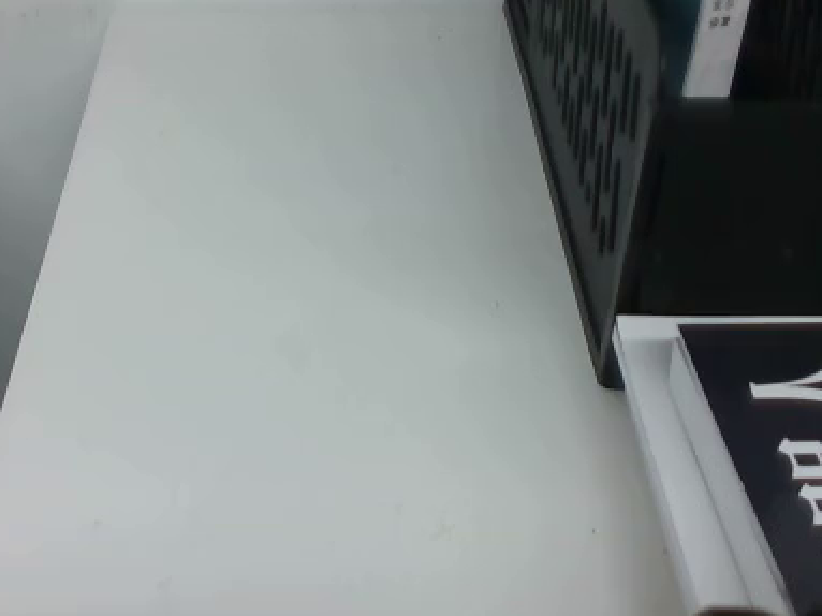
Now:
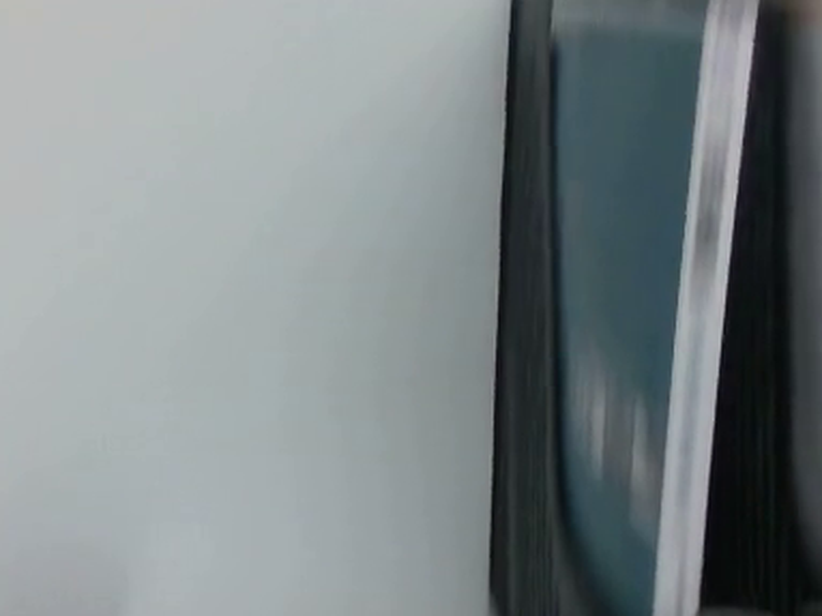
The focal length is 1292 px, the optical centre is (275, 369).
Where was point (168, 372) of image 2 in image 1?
out of view
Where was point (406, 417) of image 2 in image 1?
out of view
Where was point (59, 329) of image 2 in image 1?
out of view
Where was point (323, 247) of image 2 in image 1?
out of view
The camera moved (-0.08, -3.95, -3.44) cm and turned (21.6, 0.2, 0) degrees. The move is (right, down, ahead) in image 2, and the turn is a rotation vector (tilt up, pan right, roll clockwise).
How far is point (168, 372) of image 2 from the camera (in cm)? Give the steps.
In image 1: out of view, so can't triangulate
Estimated depth ≈ 60.5 cm
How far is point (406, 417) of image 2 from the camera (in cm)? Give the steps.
In image 1: out of view, so can't triangulate
Estimated depth ≈ 61.2 cm
